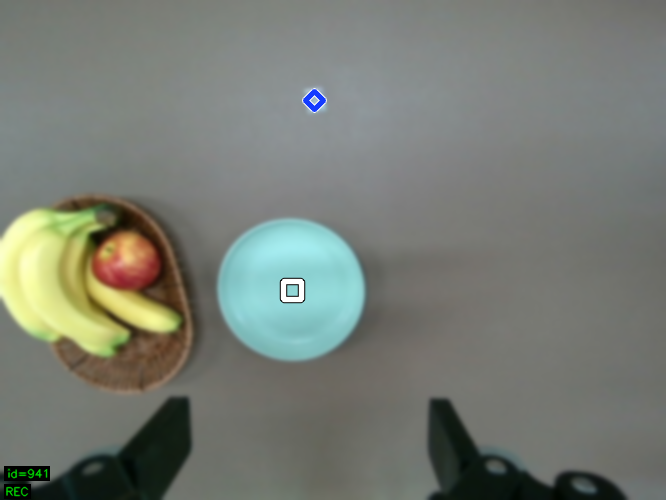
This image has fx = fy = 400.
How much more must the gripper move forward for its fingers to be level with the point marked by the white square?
39.8cm
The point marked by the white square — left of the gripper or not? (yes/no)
yes
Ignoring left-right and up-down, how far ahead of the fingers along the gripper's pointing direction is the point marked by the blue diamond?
37.5cm
